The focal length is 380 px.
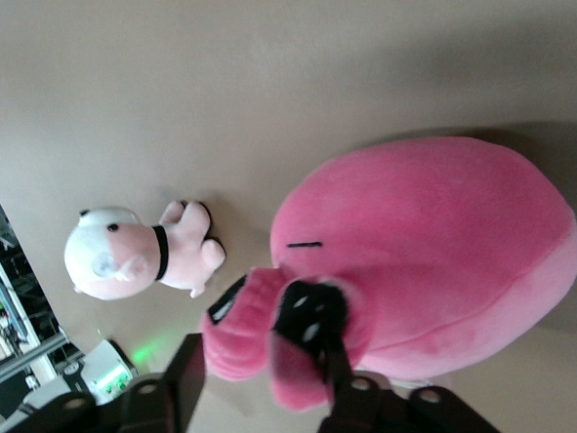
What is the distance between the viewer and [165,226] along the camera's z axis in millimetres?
488

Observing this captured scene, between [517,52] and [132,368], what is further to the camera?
[132,368]

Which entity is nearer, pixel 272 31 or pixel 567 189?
pixel 567 189

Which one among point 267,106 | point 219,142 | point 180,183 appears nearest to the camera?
point 267,106

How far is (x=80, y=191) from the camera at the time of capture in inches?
31.31

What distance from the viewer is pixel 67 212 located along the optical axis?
91.3 centimetres

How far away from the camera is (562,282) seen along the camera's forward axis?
7.30 inches

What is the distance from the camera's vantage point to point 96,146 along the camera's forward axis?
659mm

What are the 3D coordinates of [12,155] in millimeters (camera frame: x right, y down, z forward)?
(-767, -169, 1035)

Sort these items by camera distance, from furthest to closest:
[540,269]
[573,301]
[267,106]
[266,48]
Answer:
[267,106]
[266,48]
[573,301]
[540,269]

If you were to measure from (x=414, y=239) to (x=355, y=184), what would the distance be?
43 mm

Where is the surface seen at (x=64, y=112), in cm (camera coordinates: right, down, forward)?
(-41.4, -19.3, 69.1)

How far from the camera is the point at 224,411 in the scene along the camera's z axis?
0.761 m

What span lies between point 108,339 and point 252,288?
3.756 ft

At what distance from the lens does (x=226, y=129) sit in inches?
16.58

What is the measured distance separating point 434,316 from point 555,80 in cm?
16.4

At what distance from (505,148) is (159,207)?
1.641 ft

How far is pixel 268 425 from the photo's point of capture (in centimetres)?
65.2

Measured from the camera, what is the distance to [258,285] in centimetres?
17.8

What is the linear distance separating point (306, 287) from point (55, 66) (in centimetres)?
68.9

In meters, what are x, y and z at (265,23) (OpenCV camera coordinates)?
(-0.021, -0.171, 0.332)

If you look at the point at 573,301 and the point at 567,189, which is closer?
the point at 567,189

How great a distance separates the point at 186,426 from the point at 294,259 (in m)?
0.086
